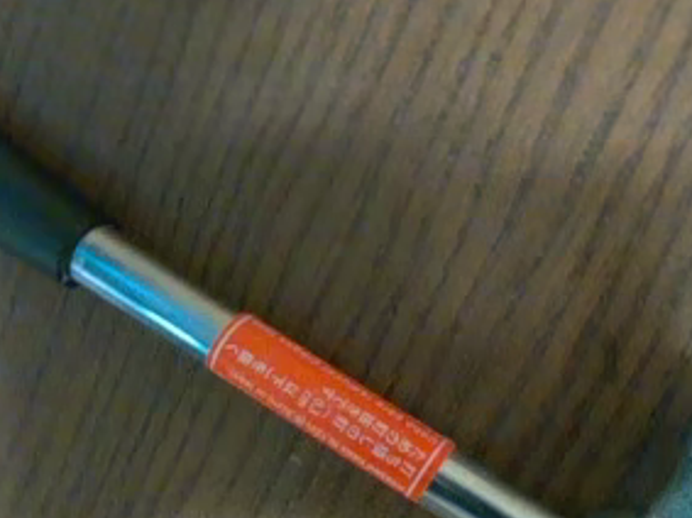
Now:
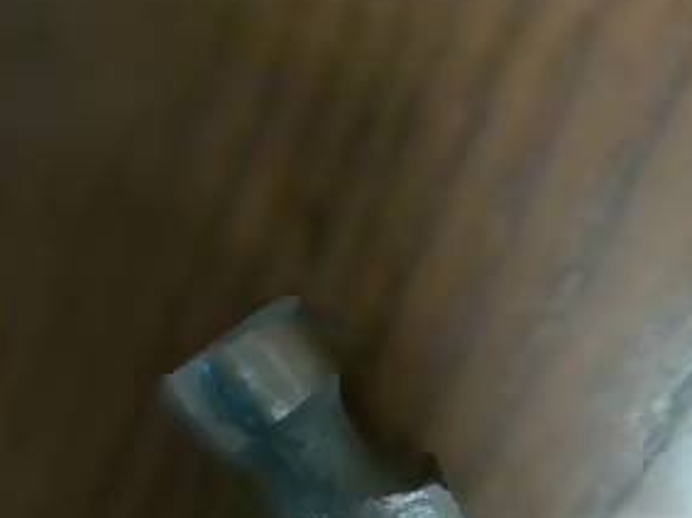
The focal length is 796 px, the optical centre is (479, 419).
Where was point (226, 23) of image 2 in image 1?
[552, 219]
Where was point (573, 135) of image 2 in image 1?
out of view
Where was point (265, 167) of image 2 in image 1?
[570, 317]
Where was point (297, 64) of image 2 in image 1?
[600, 247]
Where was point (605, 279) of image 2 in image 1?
out of view
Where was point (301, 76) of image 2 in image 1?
[602, 255]
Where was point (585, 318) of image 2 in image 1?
out of view
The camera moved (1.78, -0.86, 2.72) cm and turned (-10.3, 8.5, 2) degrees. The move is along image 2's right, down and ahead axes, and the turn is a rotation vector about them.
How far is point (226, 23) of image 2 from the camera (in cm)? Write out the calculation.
In image 1: (552, 219)
Lens distortion: small
Without the rotation = (552, 219) rotated by (10.3, -8.5, -2) degrees = (424, 58)
Shift in x = 424 − 226 = 198 px
Pixels from centre = 424 − 479 = -55 px
Depth = (focal length × move right − pixels from centre × move ahead) ÷ shift = (796 × 1.78 − (-55) × 2.72) ÷ 198 = (1416.88 − (-149.6)) ÷ 198 = 1566.48 ÷ 198 = 7.9 cm
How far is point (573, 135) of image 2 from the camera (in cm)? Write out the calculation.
In image 1: out of view, so can't triangulate
Depth ≈ 8.2 cm
